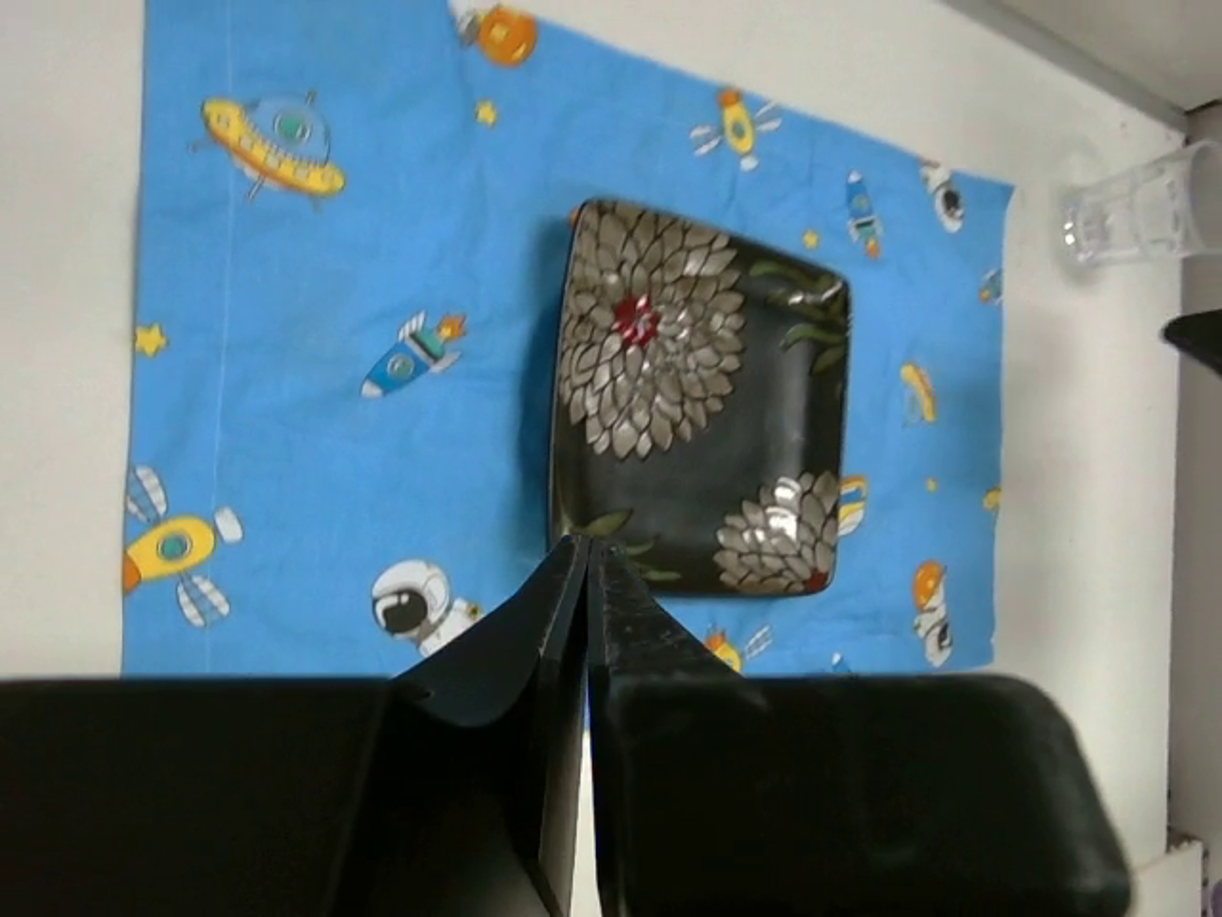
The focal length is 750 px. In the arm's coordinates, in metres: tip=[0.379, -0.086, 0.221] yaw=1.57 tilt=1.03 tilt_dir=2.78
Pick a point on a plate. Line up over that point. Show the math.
Plate: at (701, 354)
Going straight down, the gripper lands at: (366, 523)
Offset right in the image ≈ 0.176 m
Offset up in the image ≈ 0.089 m
Image right, in the arm's axes = (cos(yaw), sin(yaw)) = (cos(1.57), sin(1.57)) = (0.001, 1.000)
Image up, in the arm's axes = (-sin(yaw), cos(yaw)) = (-1.000, 0.001)
Move = offset right * image right + offset up * image up = 0.176 * (0.001, 1.000) + 0.089 * (-1.000, 0.001) = (-0.089, 0.176) m
Target = tip + move = (0.379, -0.086) + (-0.089, 0.176) = (0.290, 0.090) m
Length of the move = sqrt((-0.089)^2 + 0.176^2) = 0.197 m
Lined up to begin with (within 0.02 m)? 0.197 >= 0.02, so no
